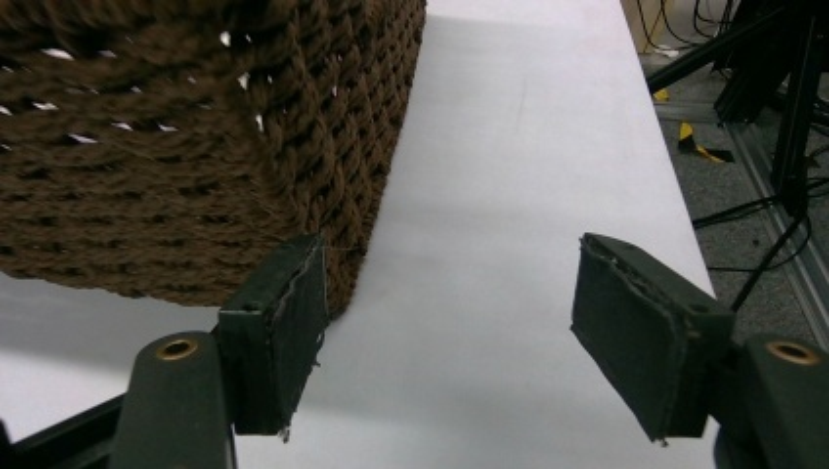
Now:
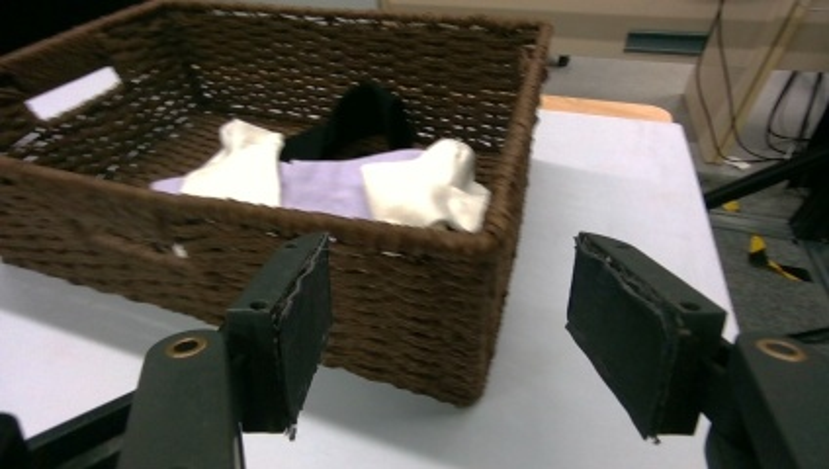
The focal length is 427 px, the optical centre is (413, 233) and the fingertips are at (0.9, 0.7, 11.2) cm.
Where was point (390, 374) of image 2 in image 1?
[209, 292]
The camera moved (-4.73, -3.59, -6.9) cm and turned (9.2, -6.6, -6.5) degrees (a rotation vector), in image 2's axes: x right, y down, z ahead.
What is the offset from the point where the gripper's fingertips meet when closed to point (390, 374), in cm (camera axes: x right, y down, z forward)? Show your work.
Same point in image 1: (209, 292)
Lens distortion: small
With the camera's turn undone = (209, 292) rotated by (-9.2, 6.6, 6.5) degrees = (252, 339)
Disparity in x = 252 − 390 = -138 px
Pixels from centre = 252 − 413 = -161 px
Depth = (focal length × move right − pixels from centre × move ahead) / disparity = (427 × (-4.73) − (-161) × (-6.9)) / (-138) = (-2019.71 − 1110.9) / (-138) = -3130.61 / (-138) = 22.7 cm
Right of the camera = (x − centre x) × depth / focal length = (390 − 413) × 22.7 / 427 = -1.2 cm
Down from the camera = (y − centre y) × depth / focal length = (374 − 233) × 22.7 / 427 = 7.5 cm
Offset = (right, down, depth) − fingertips = (-1.2, 7.5, 22.7) − (0.9, 0.7, 11.2) = (-2.1, 6.8, 11.5) cm
Would the fingertips close on that exact spot? no
